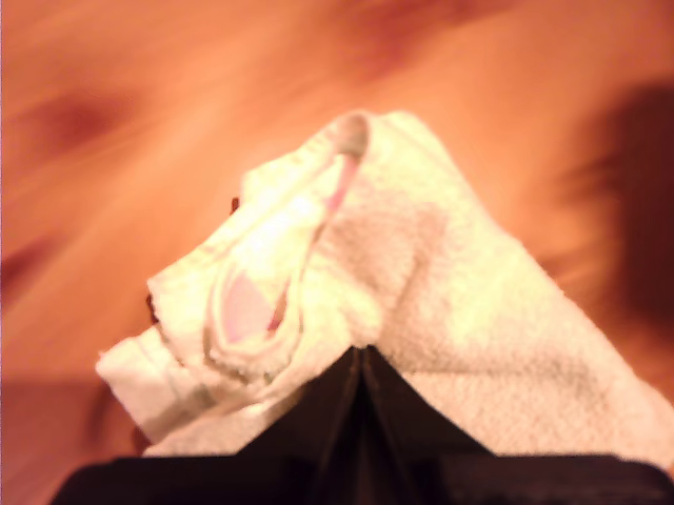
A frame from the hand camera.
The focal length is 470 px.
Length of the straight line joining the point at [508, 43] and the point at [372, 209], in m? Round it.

0.08 m.

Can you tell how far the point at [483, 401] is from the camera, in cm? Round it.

13 cm.

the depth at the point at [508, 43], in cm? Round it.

16 cm.

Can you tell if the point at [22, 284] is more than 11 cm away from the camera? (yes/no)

Yes.

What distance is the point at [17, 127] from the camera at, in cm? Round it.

14 cm.

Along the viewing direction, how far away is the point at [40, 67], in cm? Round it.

14 cm.

